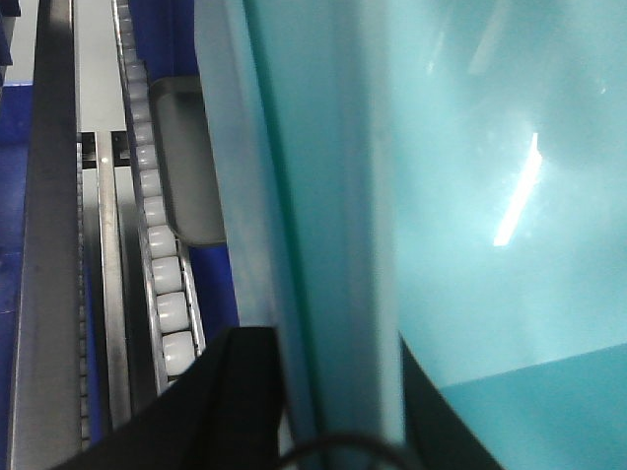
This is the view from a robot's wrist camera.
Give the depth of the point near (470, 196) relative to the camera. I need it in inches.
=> approximately 8.6 inches
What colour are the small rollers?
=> The small rollers are white.
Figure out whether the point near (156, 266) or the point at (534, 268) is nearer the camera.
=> the point at (534, 268)
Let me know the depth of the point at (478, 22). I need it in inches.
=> approximately 8.5 inches
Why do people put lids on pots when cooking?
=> A lid keeps heat and steam in, so food cooks faster.
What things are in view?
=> In view are a glossy teal plastic object, a row of rollers, metal rails, a grey panel, some dark blue surfaces and blurry black gripper parts.
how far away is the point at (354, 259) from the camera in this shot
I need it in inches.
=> approximately 2.7 inches
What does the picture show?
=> It is a close-up of a smooth teal plastic surface with a blurry edge, beside a track of small white rollers and metal rails.
